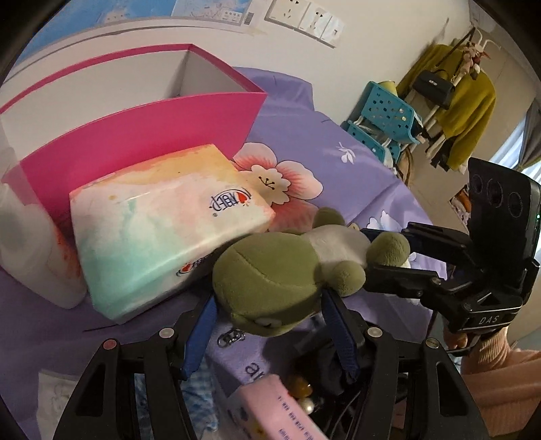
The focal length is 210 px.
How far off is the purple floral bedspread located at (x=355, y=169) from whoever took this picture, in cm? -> 32.9 cm
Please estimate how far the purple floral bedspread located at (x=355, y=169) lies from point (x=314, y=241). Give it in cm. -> 26.7 cm
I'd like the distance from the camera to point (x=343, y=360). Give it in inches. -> 3.0 in
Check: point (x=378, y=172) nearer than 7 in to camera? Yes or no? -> No
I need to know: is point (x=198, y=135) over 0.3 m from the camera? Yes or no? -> No
